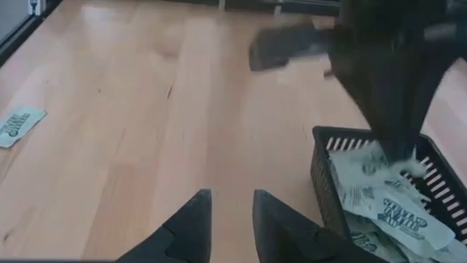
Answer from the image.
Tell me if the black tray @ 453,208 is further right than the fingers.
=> Yes.
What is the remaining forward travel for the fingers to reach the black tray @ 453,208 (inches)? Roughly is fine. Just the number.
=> 4
